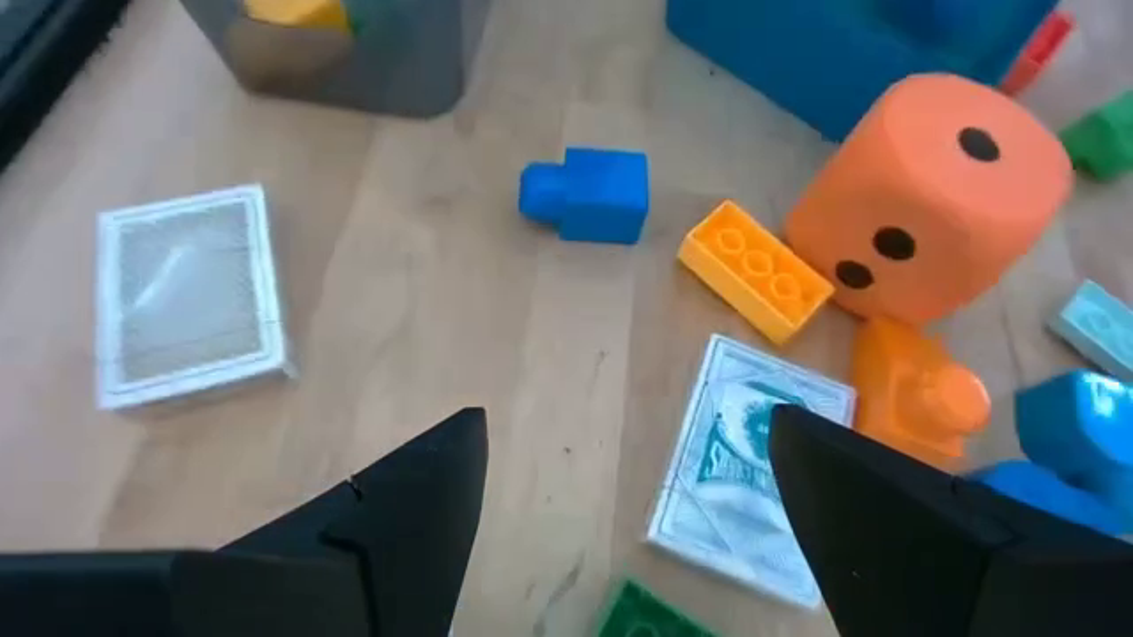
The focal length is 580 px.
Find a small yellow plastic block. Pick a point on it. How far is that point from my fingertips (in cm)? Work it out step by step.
Where the fingertips would meet: at (624, 424), depth ≈ 11.0 cm
Small yellow plastic block: at (733, 253), depth ≈ 26.2 cm
Ahead = object depth − fingertip depth = 26.2 − 11.0 = 15.2 cm
Right of the fingertips ≈ 6.4 cm
Down from the fingertips ≈ -5.1 cm
Total distance = √(ahead² + right² + down²) = √(15.2² + 6.4² + (-5.1)²) = 17.3 cm
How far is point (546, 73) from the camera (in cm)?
32.8
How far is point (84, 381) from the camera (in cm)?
23.0
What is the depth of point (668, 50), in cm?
34.6
